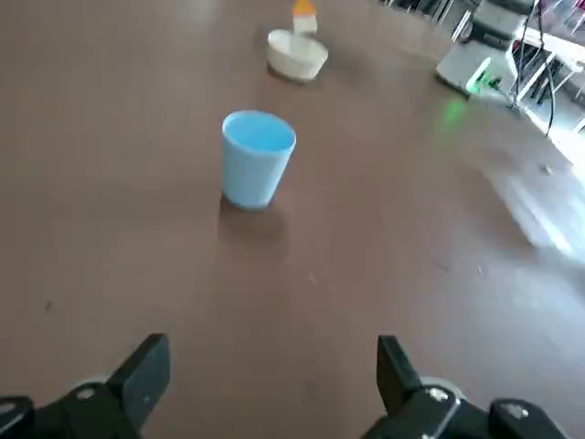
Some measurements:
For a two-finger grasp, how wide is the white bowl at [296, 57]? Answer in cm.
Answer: Around 10.2 cm across.
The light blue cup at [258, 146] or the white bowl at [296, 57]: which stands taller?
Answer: The light blue cup is taller.
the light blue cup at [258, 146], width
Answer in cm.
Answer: I'd estimate 6.9 cm.
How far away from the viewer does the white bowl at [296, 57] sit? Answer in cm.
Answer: It's about 62.4 cm away.
